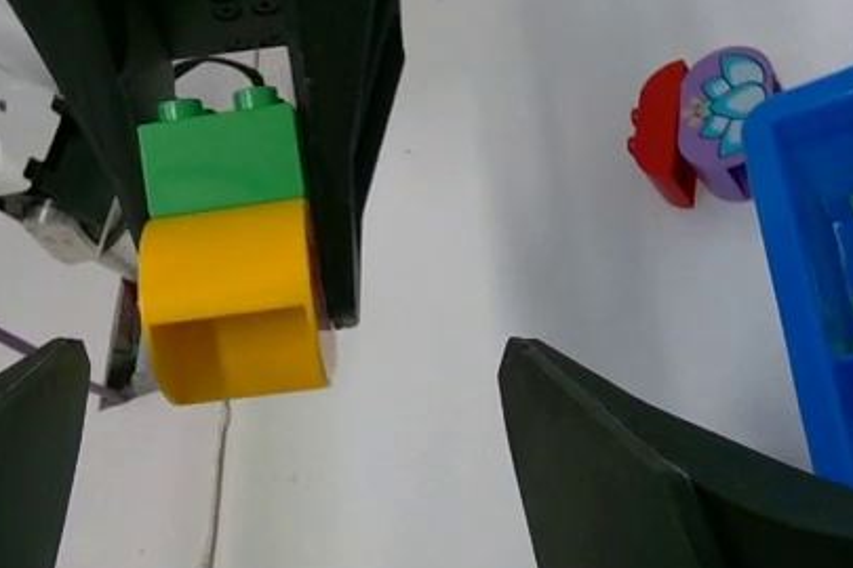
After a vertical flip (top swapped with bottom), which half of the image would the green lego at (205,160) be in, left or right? left
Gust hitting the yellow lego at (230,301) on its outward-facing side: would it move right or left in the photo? right
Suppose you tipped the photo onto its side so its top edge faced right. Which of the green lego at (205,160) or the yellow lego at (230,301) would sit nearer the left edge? the yellow lego
